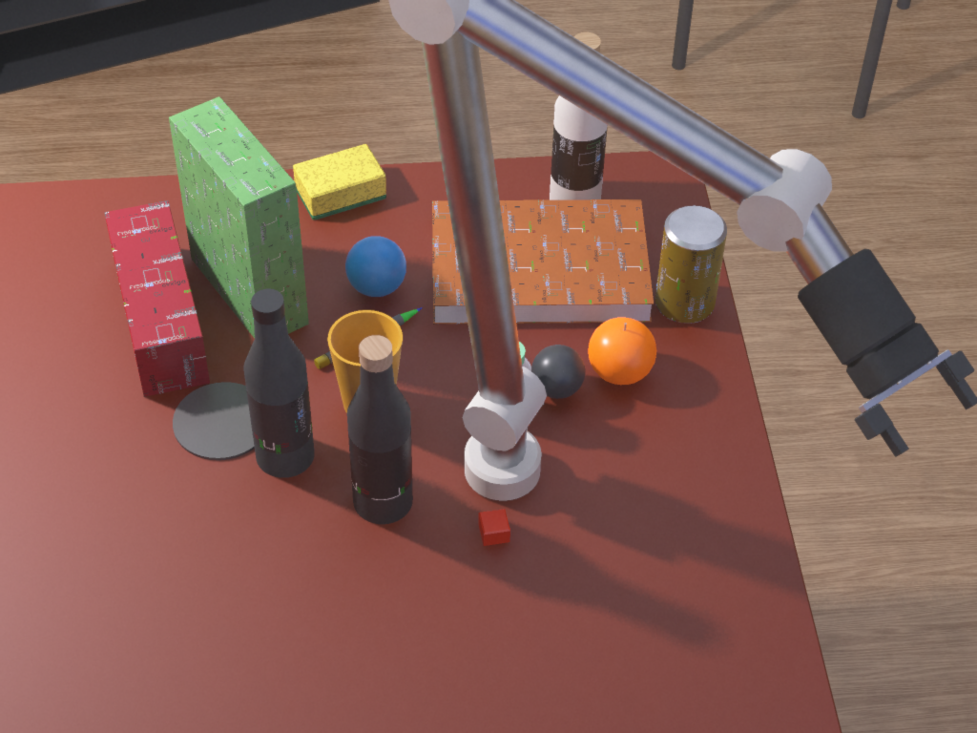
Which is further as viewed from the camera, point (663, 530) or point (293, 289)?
point (293, 289)

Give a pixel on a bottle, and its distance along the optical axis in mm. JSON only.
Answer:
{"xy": [380, 438], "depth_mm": 1640}

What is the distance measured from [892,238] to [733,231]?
29.9cm

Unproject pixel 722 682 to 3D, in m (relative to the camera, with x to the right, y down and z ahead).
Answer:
(0.217, 0.293, 1.632)

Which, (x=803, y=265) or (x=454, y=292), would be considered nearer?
(x=803, y=265)

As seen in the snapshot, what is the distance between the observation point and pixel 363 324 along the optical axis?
5.901 ft

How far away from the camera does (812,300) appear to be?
1.43 meters

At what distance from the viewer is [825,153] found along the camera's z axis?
3.45m

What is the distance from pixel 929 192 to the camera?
11.106ft

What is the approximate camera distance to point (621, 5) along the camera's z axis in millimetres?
3747

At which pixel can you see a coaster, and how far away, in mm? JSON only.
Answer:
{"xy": [215, 422], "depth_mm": 1819}

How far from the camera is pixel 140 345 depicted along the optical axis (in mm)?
1793

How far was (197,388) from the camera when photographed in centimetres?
185.4

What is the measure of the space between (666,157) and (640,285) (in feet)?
1.65

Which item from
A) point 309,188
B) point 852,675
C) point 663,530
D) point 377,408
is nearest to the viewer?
point 377,408

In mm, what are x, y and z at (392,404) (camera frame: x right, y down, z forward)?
(-89, 35, 1628)

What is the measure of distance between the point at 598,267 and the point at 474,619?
0.46 m

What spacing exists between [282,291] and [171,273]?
0.12 m

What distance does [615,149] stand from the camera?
3.45 meters
